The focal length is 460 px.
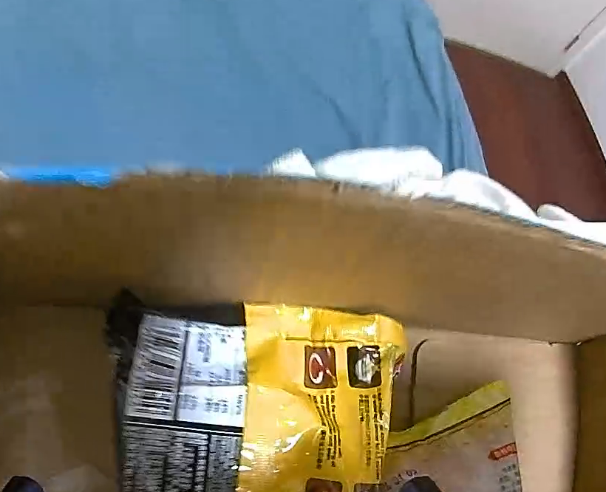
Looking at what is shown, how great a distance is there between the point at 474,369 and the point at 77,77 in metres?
0.806

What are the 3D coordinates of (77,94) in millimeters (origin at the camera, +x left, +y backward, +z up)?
(378, -710, 289)

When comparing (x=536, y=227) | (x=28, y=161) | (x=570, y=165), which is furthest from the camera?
(x=570, y=165)

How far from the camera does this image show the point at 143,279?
5.64 inches

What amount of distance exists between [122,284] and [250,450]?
0.238 feet

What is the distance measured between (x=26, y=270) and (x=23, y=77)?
0.766m

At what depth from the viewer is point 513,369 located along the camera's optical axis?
20.5 centimetres

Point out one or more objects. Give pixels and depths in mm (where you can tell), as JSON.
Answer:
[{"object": "open cardboard box", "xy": [216, 225]}, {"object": "blue sheet", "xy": [127, 55], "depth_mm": 781}]

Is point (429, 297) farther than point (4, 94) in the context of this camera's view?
No

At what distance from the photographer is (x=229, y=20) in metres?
0.893

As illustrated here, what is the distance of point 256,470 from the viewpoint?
0.138 meters

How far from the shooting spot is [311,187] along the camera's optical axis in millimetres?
95

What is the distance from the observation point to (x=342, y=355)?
161 millimetres

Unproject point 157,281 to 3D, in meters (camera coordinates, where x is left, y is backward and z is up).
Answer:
(0.049, -0.146, -0.011)

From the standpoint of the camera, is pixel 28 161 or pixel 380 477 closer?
pixel 380 477

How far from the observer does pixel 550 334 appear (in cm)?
19.9

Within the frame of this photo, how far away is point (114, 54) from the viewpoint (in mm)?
774

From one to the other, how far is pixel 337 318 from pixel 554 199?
1525mm
